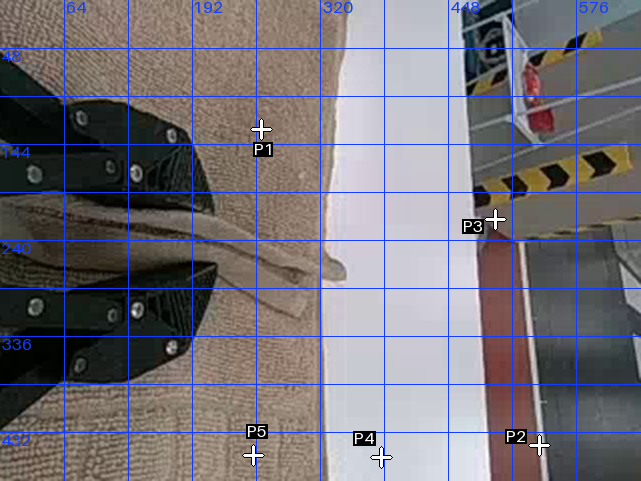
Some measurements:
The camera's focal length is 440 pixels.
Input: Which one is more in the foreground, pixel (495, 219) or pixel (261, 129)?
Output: That's pixel (261, 129).
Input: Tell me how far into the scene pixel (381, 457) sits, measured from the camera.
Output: 0.280 m or so.
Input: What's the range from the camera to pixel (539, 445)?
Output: Looks like 2.521 m.
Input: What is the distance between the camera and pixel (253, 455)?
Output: Its depth is about 0.210 m.
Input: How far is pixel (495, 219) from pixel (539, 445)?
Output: roughly 1.421 m
